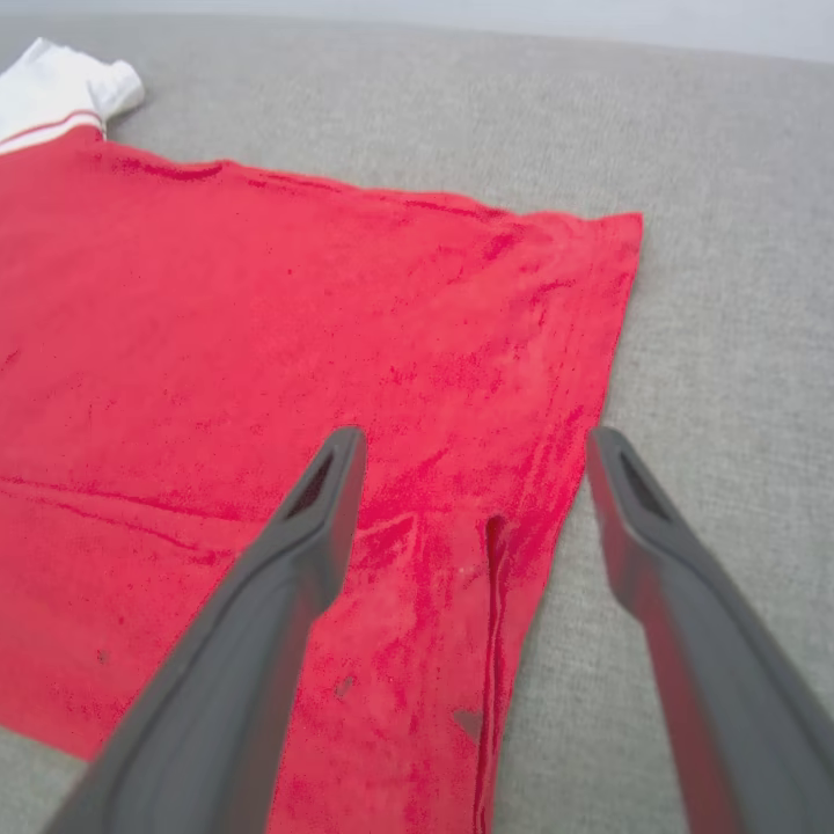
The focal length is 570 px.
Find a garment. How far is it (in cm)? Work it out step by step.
Location: (195, 349)
Endpoints: (52, 746), (225, 161)
Apparent size = √((225 - 52)² + (746 - 161)²) = 610 px
Physical size ≈ 24.9 cm
Depth = focal length × physical size / apparent size = 570 × 24.9 / 610 = 23.3 cm
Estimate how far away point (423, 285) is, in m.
0.228
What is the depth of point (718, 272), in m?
0.226
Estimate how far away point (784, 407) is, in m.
0.196
